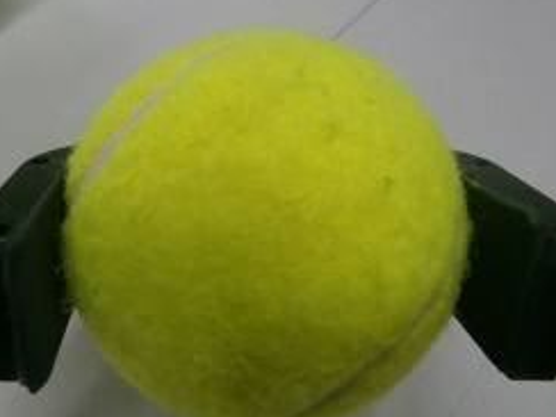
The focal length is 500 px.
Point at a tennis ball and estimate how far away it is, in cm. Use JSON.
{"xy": [265, 224], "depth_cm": 7.0}
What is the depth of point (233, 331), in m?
0.073
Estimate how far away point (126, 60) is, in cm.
15.1
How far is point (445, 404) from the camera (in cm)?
12.3
